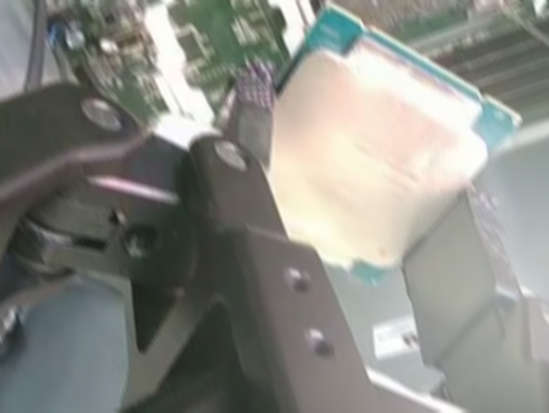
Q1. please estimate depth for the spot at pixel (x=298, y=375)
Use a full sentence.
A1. From where the picture was taken, the spot at pixel (x=298, y=375) is about 7.2 centimeters away.

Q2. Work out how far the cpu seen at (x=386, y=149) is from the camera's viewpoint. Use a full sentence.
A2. The cpu seen at (x=386, y=149) lies at roughly 14.2 centimeters from the camera.

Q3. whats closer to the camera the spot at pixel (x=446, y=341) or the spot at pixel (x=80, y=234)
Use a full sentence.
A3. In this photo, of the spot at pixel (x=446, y=341) and the spot at pixel (x=80, y=234), the one closer to the camera is the spot at pixel (x=80, y=234).

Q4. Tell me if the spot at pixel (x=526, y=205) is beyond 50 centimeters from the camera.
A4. Nope.

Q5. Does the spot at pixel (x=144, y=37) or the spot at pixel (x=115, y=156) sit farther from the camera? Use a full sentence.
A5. Between the spot at pixel (x=144, y=37) and the spot at pixel (x=115, y=156), the more distant from the lens is the spot at pixel (x=144, y=37).

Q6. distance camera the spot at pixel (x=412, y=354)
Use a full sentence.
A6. The spot at pixel (x=412, y=354) sits 24.7 centimeters from the camera.

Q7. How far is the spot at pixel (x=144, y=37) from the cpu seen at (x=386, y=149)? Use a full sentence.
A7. The segment joining the spot at pixel (x=144, y=37) and the cpu seen at (x=386, y=149) has a length of 19.8 centimeters.

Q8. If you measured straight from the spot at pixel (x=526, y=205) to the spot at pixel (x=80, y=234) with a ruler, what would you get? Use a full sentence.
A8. Taking depth into account, the spot at pixel (x=526, y=205) and the spot at pixel (x=80, y=234) are 22.6 centimeters apart.

